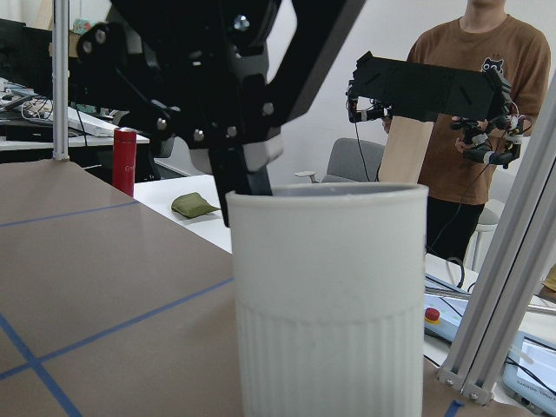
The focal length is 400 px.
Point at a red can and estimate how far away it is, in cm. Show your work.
Location: (124, 160)
Edges: (112, 161), (135, 162)
Size in pixels = sqrt((135 - 112)**2 + (162 - 161)**2) = 23 px
Real size ~ 6.7 cm
Distance = focal length * real size / size in pixels = 400 * 6.7 / 23 = 116.5 cm
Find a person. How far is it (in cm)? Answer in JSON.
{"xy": [456, 165], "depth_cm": 149.7}
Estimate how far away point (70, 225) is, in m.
0.830
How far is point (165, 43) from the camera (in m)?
0.166
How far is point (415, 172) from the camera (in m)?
1.212
